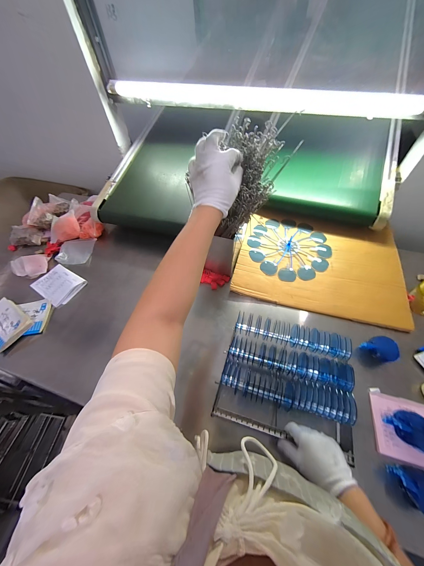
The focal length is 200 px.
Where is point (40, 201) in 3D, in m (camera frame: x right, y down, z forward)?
(-0.810, -0.381, 0.948)

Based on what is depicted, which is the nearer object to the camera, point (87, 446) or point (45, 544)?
point (45, 544)

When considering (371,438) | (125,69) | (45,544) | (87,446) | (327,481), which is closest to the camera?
(45,544)

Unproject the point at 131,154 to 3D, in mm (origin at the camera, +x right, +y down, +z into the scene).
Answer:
(-405, -640, 1006)

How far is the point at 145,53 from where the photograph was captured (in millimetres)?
1037

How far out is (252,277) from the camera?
74.9 centimetres

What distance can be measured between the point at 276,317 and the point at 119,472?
1.959 feet

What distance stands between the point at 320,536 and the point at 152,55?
175.0cm

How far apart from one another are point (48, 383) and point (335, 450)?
0.75 m

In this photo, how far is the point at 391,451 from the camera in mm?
457

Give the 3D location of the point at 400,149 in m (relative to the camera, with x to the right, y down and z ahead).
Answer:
(0.791, -0.559, 0.845)

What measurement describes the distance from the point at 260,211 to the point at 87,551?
3.169 feet

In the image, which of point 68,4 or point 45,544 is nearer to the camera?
point 45,544

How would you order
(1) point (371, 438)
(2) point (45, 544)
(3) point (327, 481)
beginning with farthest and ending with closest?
(1) point (371, 438) → (3) point (327, 481) → (2) point (45, 544)

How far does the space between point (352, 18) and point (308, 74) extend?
0.60 meters

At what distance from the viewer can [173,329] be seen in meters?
0.29

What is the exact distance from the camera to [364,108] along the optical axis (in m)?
0.71

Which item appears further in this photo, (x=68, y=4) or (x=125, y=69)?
(x=125, y=69)

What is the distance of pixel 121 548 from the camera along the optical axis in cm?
12.6

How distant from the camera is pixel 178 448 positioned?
0.605 ft

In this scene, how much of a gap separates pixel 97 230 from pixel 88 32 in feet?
2.40

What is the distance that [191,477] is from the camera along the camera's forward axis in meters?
0.18

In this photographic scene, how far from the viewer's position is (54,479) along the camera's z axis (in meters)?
0.15
